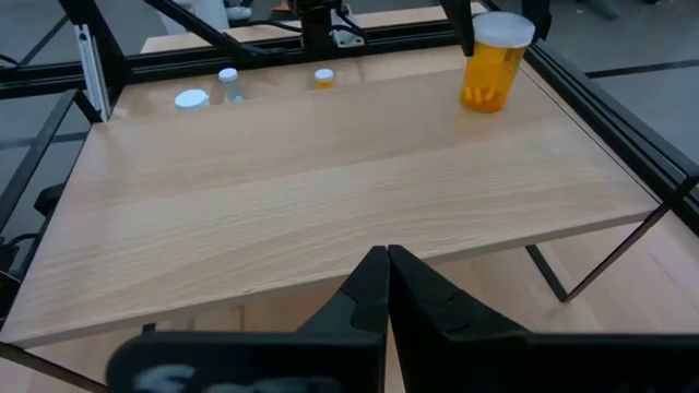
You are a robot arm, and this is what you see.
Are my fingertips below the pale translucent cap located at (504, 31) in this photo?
Yes.

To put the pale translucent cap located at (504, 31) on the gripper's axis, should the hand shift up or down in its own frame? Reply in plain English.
In the gripper's own frame, the vertical direction toward the pale translucent cap located at (504, 31) is up.

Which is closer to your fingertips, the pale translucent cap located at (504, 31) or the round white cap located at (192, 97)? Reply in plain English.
Of the two candidates, the pale translucent cap located at (504, 31) and the round white cap located at (192, 97), the one nearest the TCP is the pale translucent cap.

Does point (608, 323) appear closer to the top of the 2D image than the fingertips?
No.

